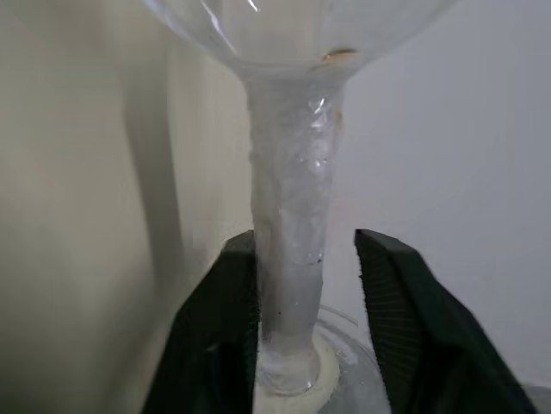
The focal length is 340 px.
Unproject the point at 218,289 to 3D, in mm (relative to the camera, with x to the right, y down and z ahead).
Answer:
(-10, 17, 68)

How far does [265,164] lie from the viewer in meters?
0.07

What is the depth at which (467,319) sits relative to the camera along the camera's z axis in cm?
6.5

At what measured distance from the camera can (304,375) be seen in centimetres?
10.6

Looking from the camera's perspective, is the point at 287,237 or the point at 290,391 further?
the point at 290,391

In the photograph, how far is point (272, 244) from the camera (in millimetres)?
80

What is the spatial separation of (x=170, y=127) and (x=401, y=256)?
0.07 metres

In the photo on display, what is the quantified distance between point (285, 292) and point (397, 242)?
0.104ft

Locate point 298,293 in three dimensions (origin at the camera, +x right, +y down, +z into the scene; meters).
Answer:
(0.007, 0.022, 0.085)

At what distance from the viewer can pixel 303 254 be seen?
0.08 meters

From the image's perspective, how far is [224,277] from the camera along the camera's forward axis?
70 mm

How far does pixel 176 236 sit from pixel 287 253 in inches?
1.60

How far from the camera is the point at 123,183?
0.261 ft

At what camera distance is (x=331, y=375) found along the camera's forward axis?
0.12 metres

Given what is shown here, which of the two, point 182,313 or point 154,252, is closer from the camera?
point 182,313

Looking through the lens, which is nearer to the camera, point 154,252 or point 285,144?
point 285,144

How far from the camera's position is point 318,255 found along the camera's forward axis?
81 millimetres

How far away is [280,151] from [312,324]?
5.2 centimetres

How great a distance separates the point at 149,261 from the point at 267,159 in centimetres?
4.5

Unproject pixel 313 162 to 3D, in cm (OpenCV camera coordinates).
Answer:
(0.9, -0.9, 7.1)
